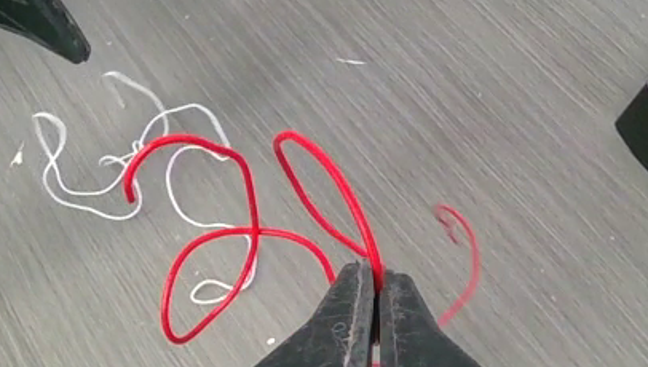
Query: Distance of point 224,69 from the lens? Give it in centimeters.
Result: roughly 61.0 cm
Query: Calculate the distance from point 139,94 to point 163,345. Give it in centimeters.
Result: roughly 22.1 cm
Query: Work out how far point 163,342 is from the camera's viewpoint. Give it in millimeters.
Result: roughly 522 mm
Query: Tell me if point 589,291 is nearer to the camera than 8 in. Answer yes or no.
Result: no
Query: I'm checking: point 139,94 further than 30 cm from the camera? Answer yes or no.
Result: yes
